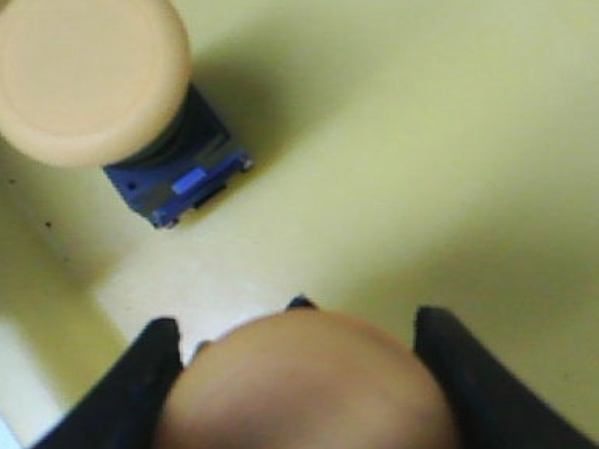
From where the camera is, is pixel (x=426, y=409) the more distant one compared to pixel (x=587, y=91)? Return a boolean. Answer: false
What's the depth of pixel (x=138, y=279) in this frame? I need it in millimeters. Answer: Maybe 211 millimetres.
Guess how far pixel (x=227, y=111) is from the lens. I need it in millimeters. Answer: 217 millimetres.
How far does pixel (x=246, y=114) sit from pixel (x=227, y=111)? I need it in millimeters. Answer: 5 millimetres
